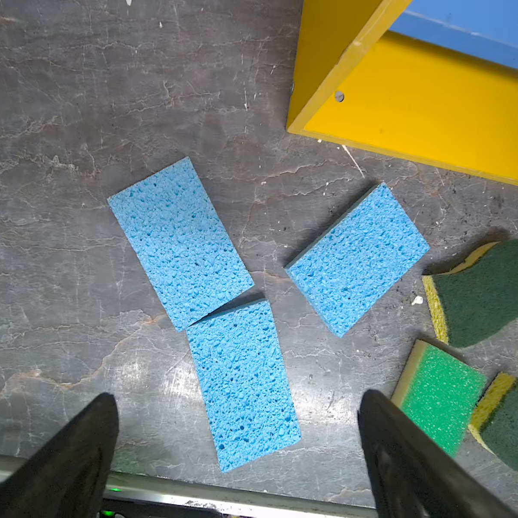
Which is in closer range of the fingertips, the pitted light-blue sponge located at <233, 340> or the green-topped sponge located at <492, 288>?
=> the pitted light-blue sponge
